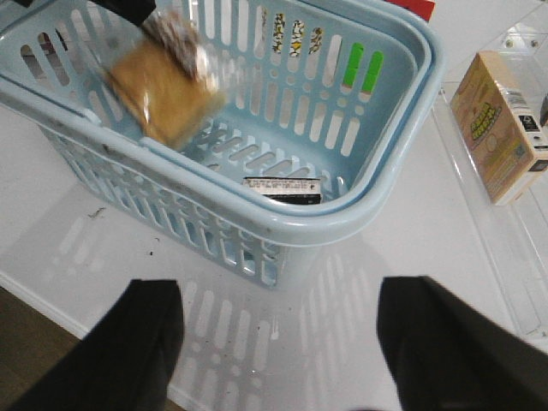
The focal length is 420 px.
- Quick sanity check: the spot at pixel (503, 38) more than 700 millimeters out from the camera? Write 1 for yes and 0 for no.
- 0
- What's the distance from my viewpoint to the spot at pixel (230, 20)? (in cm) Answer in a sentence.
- Relative to the camera, the spot at pixel (230, 20) sits at a depth of 41.1 centimeters.
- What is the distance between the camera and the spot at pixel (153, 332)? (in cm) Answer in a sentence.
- From the viewpoint of this photo, the spot at pixel (153, 332) is 8.9 centimeters away.
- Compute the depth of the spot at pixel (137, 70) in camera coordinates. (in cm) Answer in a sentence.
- In this image, the depth of the spot at pixel (137, 70) is roughly 34.5 centimeters.
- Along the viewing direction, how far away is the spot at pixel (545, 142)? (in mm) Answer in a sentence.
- The spot at pixel (545, 142) is at a depth of 402 millimeters.
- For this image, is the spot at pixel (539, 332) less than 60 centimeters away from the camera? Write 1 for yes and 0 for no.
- 1
